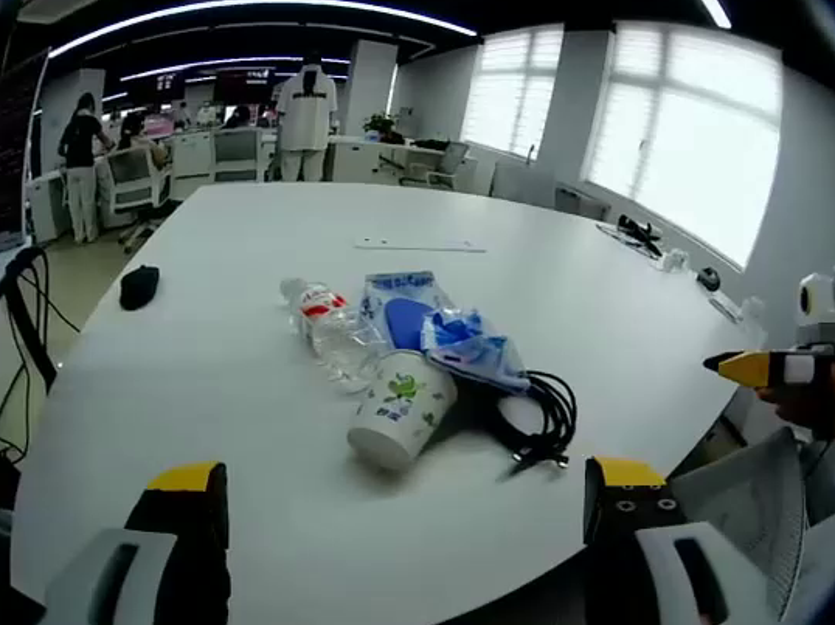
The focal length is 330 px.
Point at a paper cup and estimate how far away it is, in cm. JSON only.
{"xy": [398, 408], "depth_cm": 23.1}
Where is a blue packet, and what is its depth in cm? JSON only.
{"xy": [427, 326], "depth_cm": 34.8}
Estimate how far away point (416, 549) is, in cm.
19.1
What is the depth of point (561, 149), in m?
2.802
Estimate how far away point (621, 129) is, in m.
2.063
